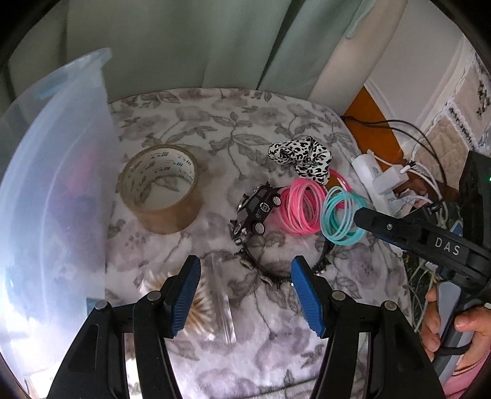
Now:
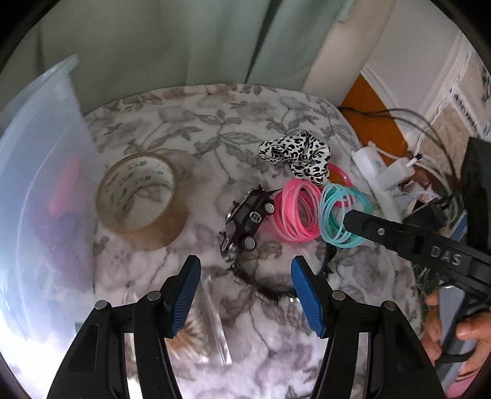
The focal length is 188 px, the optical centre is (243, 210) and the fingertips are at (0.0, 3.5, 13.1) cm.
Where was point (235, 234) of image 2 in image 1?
[247, 220]
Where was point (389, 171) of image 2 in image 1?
[385, 176]
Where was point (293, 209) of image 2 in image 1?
[299, 205]
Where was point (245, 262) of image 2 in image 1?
[253, 249]
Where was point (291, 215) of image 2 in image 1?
[297, 210]
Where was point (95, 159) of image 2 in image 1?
[113, 149]
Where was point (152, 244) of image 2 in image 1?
[167, 228]
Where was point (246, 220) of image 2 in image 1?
[257, 209]
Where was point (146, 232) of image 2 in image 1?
[163, 217]
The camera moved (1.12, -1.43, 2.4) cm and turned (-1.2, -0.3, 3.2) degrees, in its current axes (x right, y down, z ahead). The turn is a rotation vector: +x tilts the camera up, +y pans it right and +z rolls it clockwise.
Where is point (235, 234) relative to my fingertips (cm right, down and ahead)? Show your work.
Same point in image 1: (247, 220)
Lens distortion: small
With the camera's turn undone = (247, 220) rotated by (1.2, 0.3, -3.2) degrees = (248, 216)
Disparity in y = 216 − 234 = -18 px
Pixels from centre = 216 − 210 = 6 px
Depth = (focal length × move down − pixels from centre × move ahead) ÷ disparity = (188 × (-1.43) − 6 × 2.4) ÷ (-18) = (-268.84 − 14.4) ÷ (-18) = -283.24 ÷ (-18) = 15.7 cm
Right of the camera = (x − centre x) × depth ÷ focal length = (235 − 243) × 15.7 ÷ 188 = -0.7 cm
Down from the camera = (y − centre y) × depth ÷ focal length = (234 − 210) × 15.7 ÷ 188 = 2.0 cm
From the fingertips = (right, down, depth) − fingertips = (-0.7, 2.0, 15.7) − (0.0, 3.5, 13.1) = (-0.7, -1.5, 2.6) cm
If I closed now, would that point be between the fingertips? no
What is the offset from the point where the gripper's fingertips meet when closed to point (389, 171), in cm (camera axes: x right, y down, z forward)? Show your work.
Same point in image 1: (385, 176)
Lens distortion: too large to triangulate
Estimated depth ≈ 19.7 cm
Right of the camera ≈ 20.1 cm
Down from the camera ≈ -5.4 cm
From the fingertips = (right, down, depth) − fingertips = (20.1, -5.4, 19.7) − (0.0, 3.5, 13.1) = (20.1, -8.9, 6.6) cm
If I closed now, would that point be between the fingertips? no
